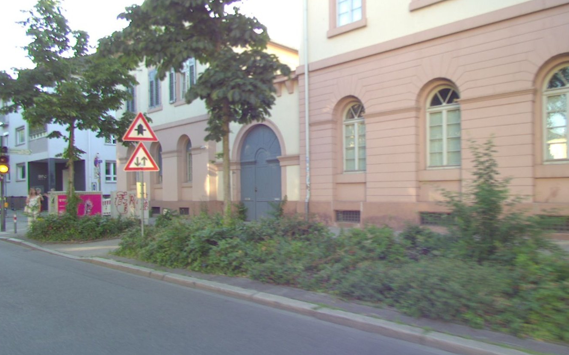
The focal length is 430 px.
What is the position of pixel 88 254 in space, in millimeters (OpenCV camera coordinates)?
(-5067, 1970, 11475)

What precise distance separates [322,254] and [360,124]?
717cm

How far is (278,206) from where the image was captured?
648 inches

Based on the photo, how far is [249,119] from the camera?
35.7 feet

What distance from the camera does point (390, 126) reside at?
12.4 meters

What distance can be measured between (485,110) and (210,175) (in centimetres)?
1208

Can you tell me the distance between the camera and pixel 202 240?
331 inches

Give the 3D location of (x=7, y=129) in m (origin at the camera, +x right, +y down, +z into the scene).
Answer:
(-25.57, -4.33, 41.77)

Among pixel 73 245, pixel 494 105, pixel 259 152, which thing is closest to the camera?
pixel 494 105

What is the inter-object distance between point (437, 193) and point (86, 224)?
11.4 meters

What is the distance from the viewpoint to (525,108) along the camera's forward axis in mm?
9807

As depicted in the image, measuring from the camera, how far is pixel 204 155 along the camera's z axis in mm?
19197

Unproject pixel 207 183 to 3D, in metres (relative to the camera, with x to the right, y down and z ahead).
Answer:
(-3.33, 0.25, 19.07)

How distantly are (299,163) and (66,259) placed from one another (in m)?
7.94

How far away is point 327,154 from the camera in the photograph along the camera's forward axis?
1414 centimetres

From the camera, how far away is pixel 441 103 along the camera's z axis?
567 inches

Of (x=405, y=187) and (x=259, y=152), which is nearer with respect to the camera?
(x=405, y=187)

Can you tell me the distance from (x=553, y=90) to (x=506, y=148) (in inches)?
65.9

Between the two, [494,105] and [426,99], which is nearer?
[494,105]

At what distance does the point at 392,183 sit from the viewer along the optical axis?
12.4 m

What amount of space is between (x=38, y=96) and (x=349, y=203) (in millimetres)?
10695

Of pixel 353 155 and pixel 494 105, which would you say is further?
pixel 353 155

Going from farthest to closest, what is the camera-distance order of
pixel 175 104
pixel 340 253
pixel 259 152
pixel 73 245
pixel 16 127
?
pixel 16 127
pixel 175 104
pixel 259 152
pixel 73 245
pixel 340 253
